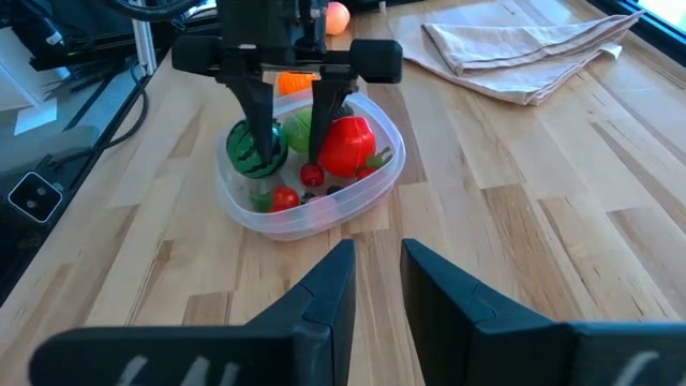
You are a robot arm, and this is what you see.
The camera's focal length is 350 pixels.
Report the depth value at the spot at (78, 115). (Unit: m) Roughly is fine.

0.52

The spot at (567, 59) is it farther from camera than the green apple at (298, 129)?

Yes.

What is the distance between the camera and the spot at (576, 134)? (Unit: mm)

345

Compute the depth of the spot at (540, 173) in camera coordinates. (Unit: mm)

319

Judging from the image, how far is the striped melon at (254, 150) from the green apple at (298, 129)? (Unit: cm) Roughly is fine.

5

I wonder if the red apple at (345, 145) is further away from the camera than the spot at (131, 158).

No.

